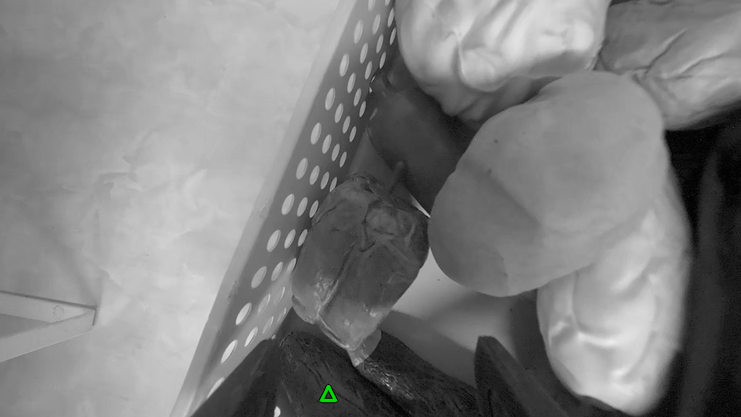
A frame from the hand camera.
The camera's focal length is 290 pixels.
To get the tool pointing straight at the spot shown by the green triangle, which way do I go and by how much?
Left 2.3 cm; down 6.7 cm.
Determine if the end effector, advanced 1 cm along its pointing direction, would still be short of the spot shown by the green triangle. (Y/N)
Y.
